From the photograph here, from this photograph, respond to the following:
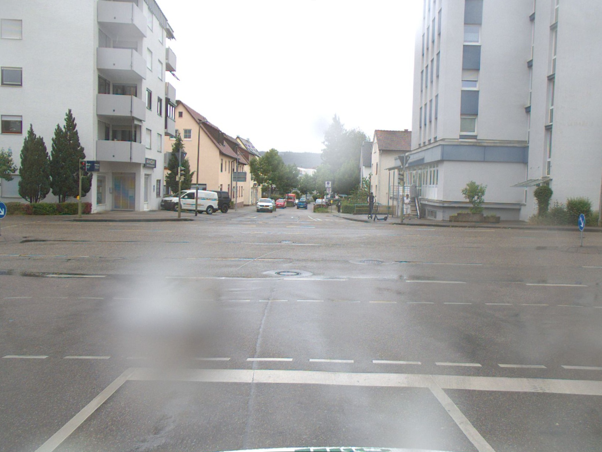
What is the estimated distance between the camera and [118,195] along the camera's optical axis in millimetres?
42266

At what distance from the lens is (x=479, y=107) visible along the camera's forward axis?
3937 centimetres

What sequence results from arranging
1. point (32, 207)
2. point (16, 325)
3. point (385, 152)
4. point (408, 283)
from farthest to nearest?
point (385, 152)
point (32, 207)
point (408, 283)
point (16, 325)

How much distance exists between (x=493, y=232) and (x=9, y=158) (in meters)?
27.1

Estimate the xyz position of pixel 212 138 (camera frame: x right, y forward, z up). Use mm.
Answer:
(-9947, 68035, 9267)

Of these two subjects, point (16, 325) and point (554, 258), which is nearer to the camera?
point (16, 325)

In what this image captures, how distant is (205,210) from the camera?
50293 millimetres

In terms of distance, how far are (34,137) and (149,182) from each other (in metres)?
12.3

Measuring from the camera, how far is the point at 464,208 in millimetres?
39954

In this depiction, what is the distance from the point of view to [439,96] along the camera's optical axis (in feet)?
135

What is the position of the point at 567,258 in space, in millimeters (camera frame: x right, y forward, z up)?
(8665, 19620, -1025)

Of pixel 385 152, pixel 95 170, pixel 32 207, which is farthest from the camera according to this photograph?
pixel 385 152

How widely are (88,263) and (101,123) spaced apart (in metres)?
24.3

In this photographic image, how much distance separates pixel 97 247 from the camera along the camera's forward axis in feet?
70.1

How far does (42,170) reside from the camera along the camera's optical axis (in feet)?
113

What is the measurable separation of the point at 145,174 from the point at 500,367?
129 feet

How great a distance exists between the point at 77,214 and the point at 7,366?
1239 inches

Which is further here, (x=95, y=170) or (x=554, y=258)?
(x=95, y=170)

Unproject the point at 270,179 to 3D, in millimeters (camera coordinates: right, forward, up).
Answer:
(-3921, 78825, 5770)

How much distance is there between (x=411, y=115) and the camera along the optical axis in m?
53.2

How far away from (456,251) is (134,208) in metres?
27.3

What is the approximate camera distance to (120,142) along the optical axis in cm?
4251

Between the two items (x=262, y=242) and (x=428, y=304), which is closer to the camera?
(x=428, y=304)
